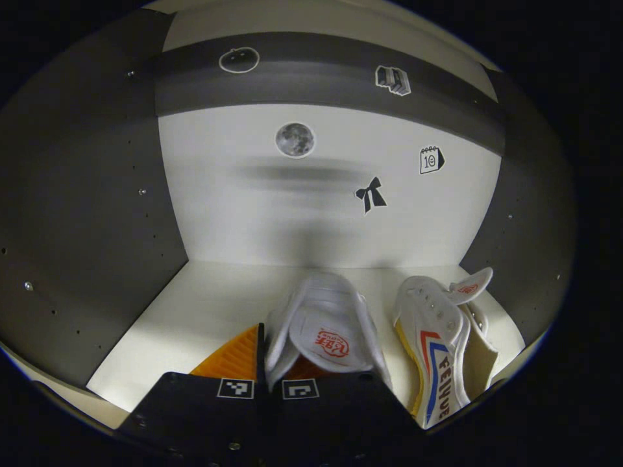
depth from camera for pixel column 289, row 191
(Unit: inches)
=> approx. 8.5 inches
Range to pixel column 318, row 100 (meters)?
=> approx. 0.156 meters
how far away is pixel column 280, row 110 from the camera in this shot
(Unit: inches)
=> approx. 6.3 inches
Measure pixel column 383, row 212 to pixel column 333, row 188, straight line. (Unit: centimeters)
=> approx. 7.0 centimeters
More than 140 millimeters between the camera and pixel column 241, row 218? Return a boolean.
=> true
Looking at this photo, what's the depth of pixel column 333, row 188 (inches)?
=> approx. 8.5 inches
